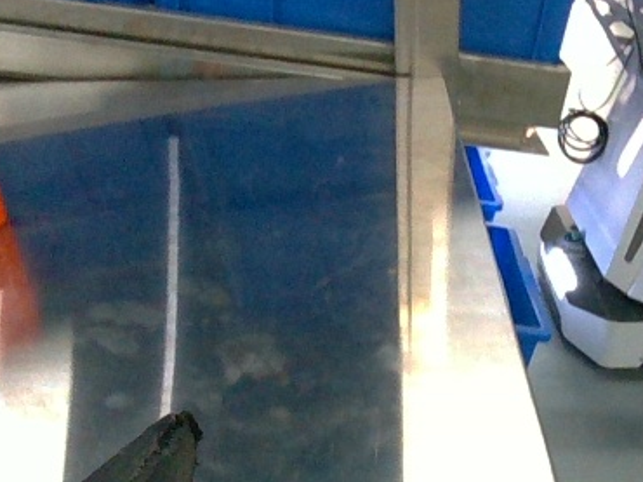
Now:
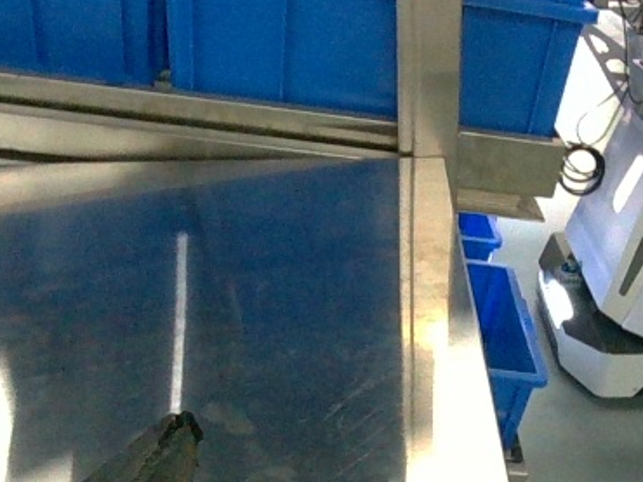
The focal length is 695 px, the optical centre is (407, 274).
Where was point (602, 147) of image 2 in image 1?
[605, 113]
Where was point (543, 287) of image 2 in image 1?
[544, 259]
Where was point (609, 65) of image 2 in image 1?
[612, 28]
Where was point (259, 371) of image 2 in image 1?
[239, 251]
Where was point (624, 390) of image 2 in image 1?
[630, 360]
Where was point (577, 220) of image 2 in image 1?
[579, 190]
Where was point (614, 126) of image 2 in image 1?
[617, 91]
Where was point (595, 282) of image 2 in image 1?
[599, 250]
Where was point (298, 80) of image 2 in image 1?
[289, 1]
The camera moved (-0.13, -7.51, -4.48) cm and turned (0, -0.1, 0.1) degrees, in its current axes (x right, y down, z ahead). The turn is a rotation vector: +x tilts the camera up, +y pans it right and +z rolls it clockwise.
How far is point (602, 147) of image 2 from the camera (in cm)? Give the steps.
Match in image 1: (605, 113)
Lens distortion: small
Corrected for the turn = (605, 113) rotated by (0, 0.1, -0.1) degrees = (606, 113)
Shift in y = 113 − 147 = -34 px
Pixels from centre = 113 − 274 = -161 px
Depth = (focal length × move down − pixels from centre × move ahead) ÷ shift = (695 × (-7.51) − (-161) × (-4.48)) ÷ (-34) = (-5219.45 − 721.28) ÷ (-34) = -5940.73 ÷ (-34) = 174.7 cm
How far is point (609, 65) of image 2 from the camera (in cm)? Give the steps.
Match in image 1: (612, 28)
Lens distortion: small
Corrected for the turn = (612, 28) rotated by (0, 0.1, -0.1) degrees = (613, 28)
Shift in y = 28 − 65 = -37 px
Pixels from centre = 28 − 274 = -246 px
Depth = (focal length × move down − pixels from centre × move ahead) ÷ shift = (695 × (-7.51) − (-246) × (-4.48)) ÷ (-37) = (-5219.45 − 1102.08) ÷ (-37) = -6321.53 ÷ (-37) = 170.9 cm
